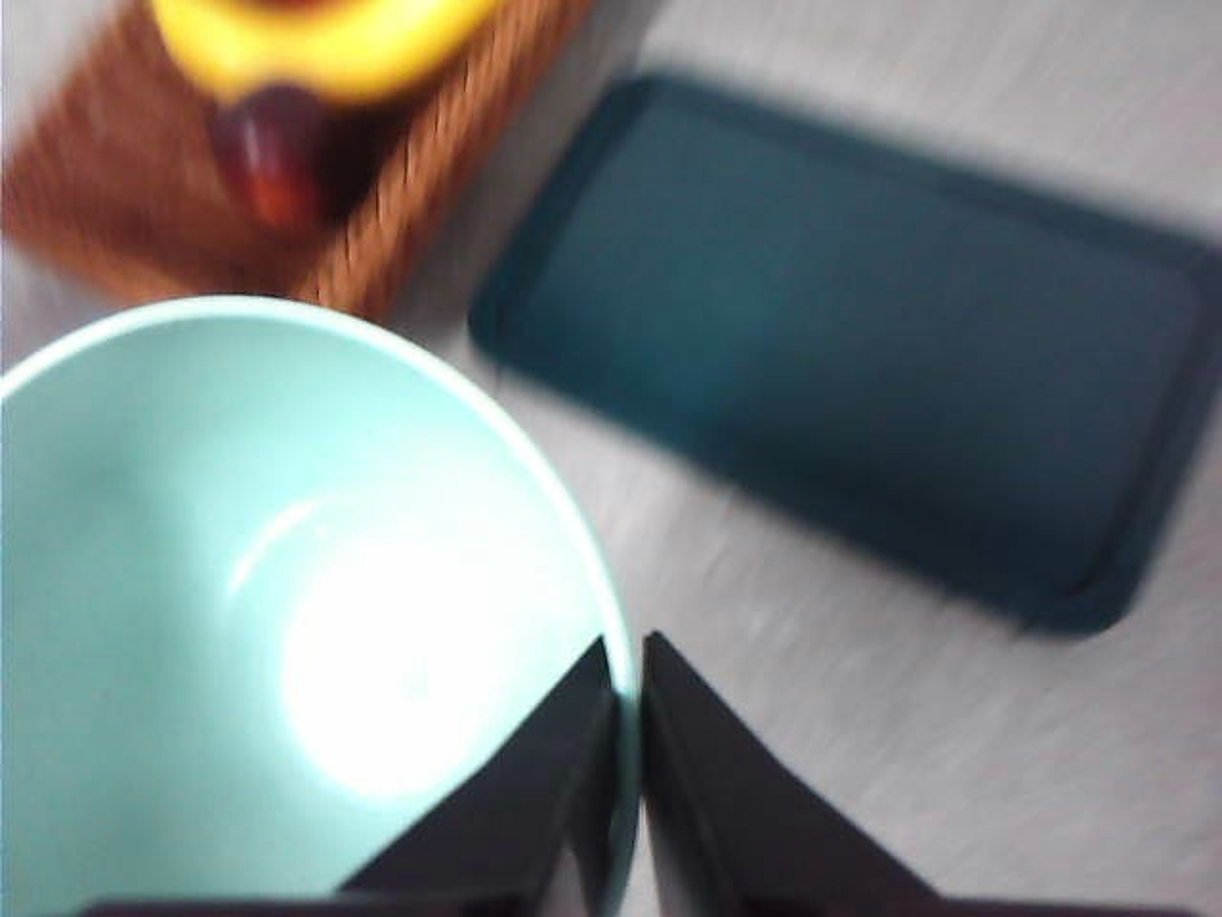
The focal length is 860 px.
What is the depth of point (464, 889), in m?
0.07
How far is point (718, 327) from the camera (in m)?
0.34
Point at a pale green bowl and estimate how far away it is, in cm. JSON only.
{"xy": [289, 612], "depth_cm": 17.2}
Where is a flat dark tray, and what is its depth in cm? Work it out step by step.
Position in the image: (862, 325)
Edges: (543, 187), (1188, 465)
Size in the image = sqrt((1188 - 543)**2 + (465 - 187)**2) = 702 px
Real size ~ 26.5 cm
Distance = focal length * real size / size in the image = 860 * 26.5 / 702 = 32.5 cm
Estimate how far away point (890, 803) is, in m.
0.28
